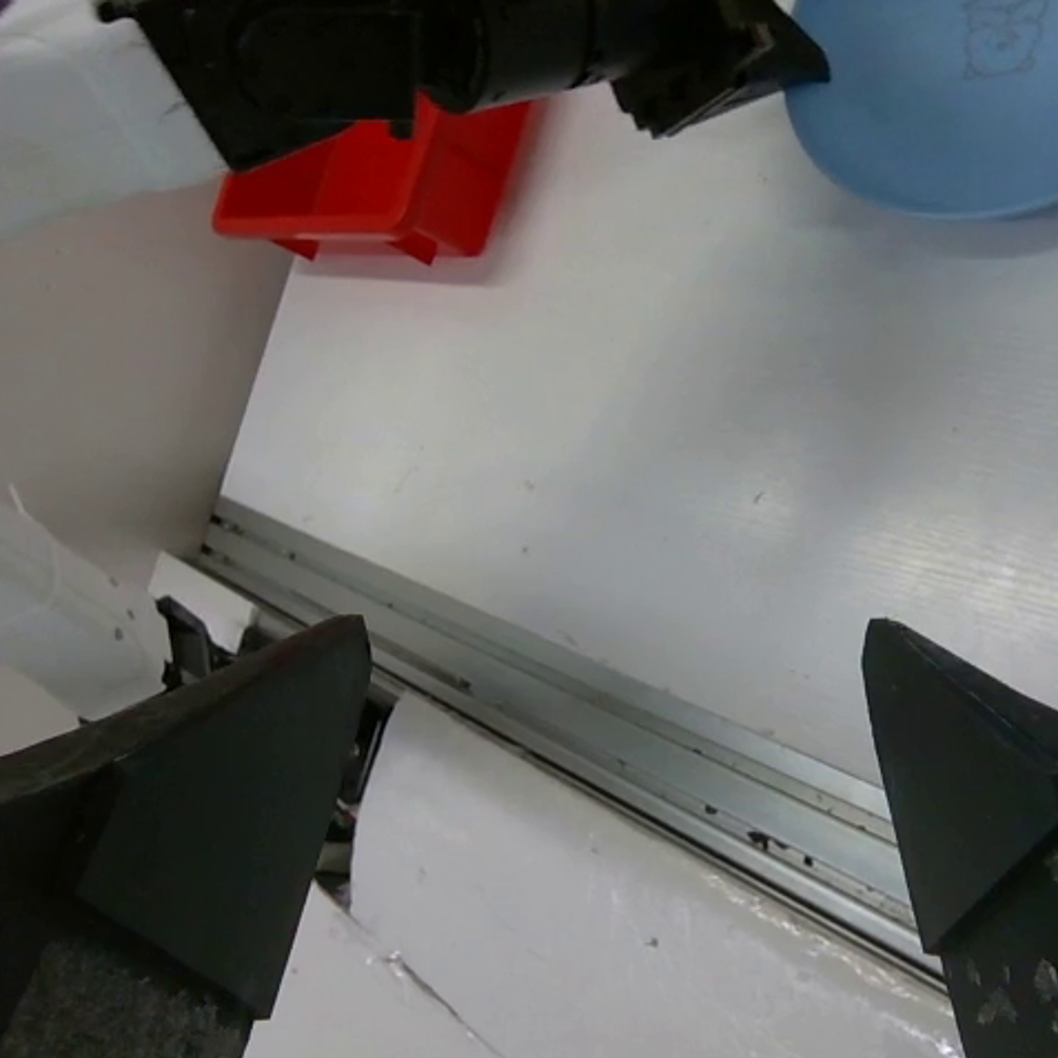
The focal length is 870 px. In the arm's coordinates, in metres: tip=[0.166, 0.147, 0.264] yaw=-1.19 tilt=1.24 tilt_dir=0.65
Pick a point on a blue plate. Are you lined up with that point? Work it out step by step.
Blue plate: at (963, 109)
Where the gripper would land if it went straight down: (1028, 714)
Error right in the image ≈ 0.004 m
Error up in the image ≈ 0.274 m
Image right, in the arm's axes = (cos(yaw), sin(yaw)) = (cos(-1.19), sin(-1.19)) = (0.372, -0.928)
Image up, in the arm's axes = (-sin(yaw), cos(yaw)) = (0.928, 0.372)
Move = error right × image right + error up × image up = 0.004 × (0.372, -0.928) + 0.274 × (0.928, 0.372) = (0.256, 0.098) m
Target = tip + move = (0.166, 0.147) + (0.256, 0.098) = (0.422, 0.245) m
Length of the move = √(0.256² + 0.098²) = 0.274 m
Lined up (within 0.02 m)? 0.274 ≥ 0.02, so no
